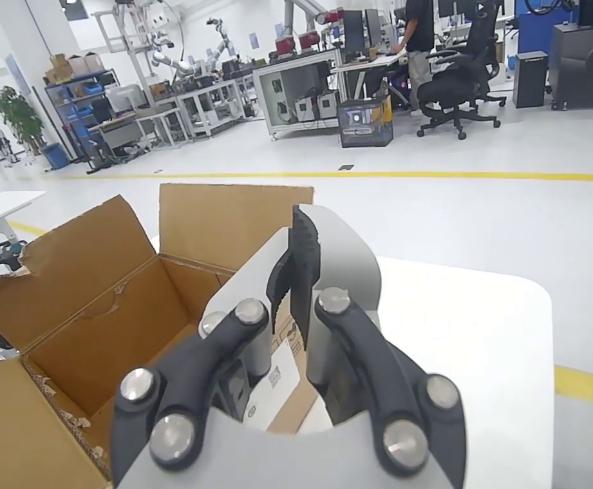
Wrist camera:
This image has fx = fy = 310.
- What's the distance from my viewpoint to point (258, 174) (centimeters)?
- About 297.8 centimeters
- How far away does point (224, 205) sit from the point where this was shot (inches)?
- About 16.5 inches
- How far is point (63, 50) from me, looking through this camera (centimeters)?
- About 456.2 centimeters
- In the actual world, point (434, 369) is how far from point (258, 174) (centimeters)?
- About 276.7 centimeters
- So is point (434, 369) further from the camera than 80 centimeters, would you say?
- No
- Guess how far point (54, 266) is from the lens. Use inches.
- About 15.8 inches
